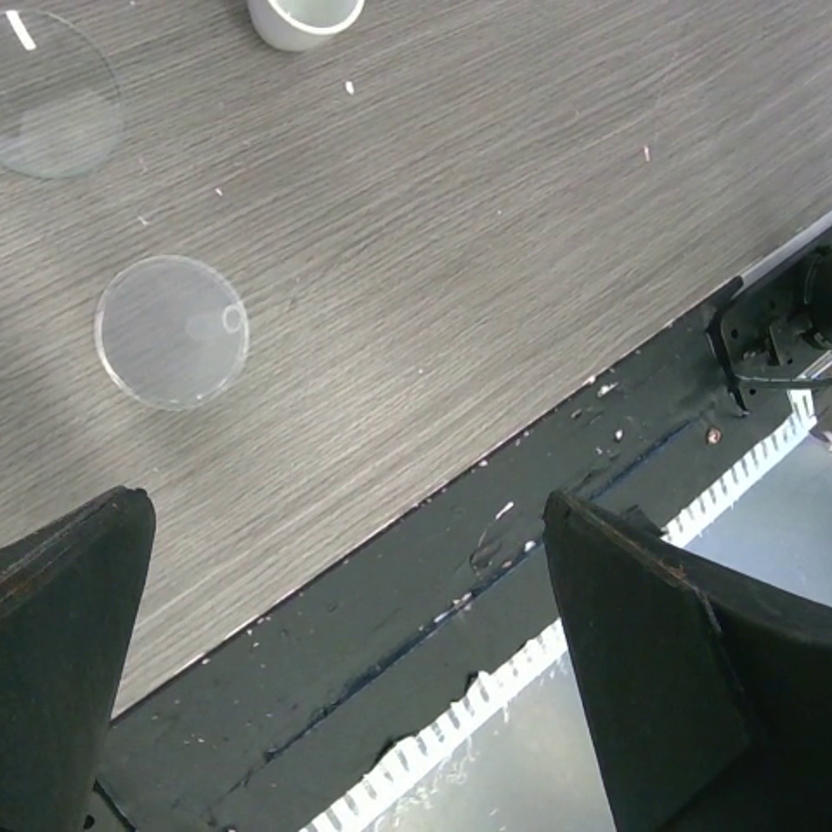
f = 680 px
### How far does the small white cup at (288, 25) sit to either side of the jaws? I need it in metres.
0.023 to the left

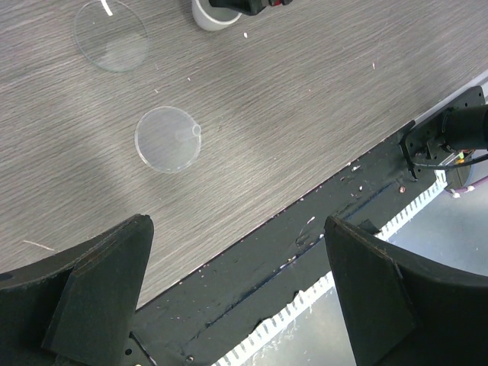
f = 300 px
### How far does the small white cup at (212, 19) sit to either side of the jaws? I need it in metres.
0.025 to the left

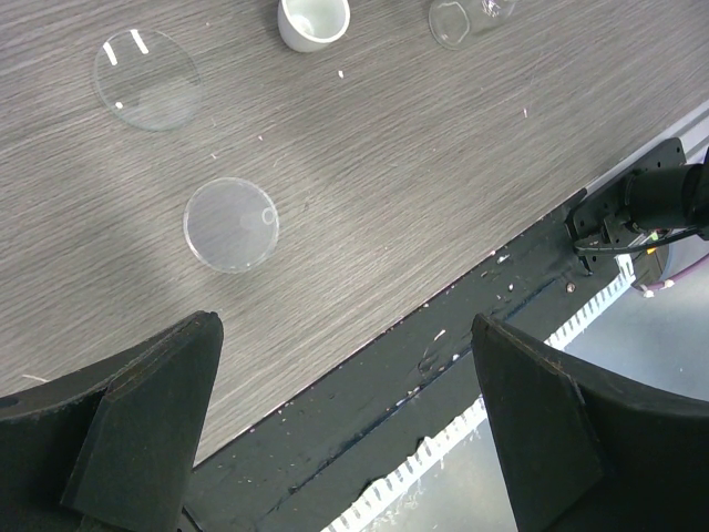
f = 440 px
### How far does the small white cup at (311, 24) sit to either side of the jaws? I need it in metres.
0.025 to the left

